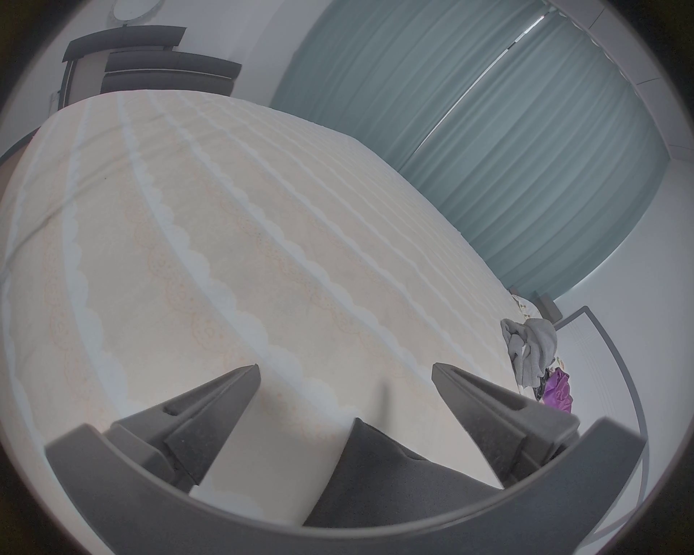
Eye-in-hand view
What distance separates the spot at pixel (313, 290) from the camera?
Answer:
It's about 0.148 m away.
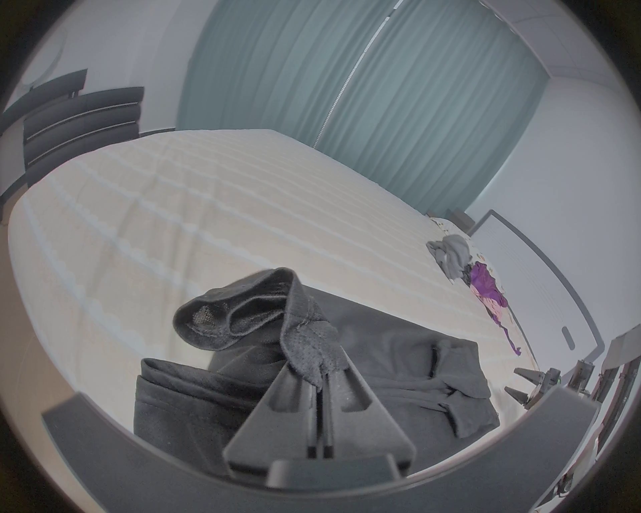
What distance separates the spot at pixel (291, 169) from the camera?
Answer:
It's about 0.535 m away.
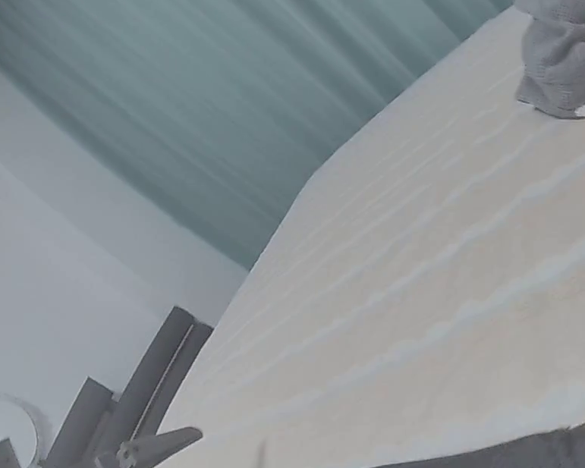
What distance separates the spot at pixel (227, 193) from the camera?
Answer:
It's about 2.449 m away.
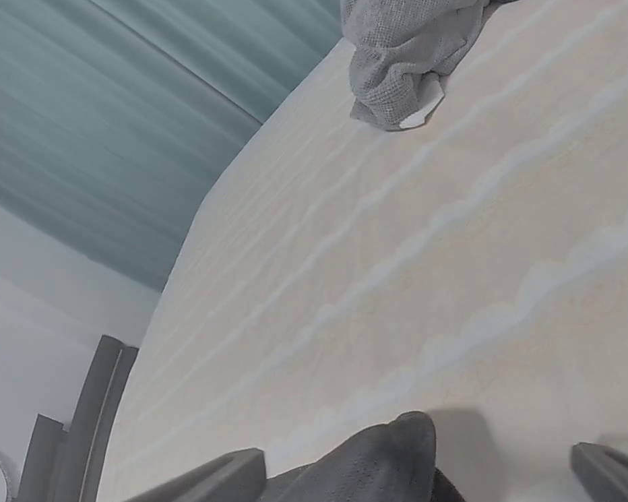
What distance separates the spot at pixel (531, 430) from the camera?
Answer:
It's about 0.095 m away.
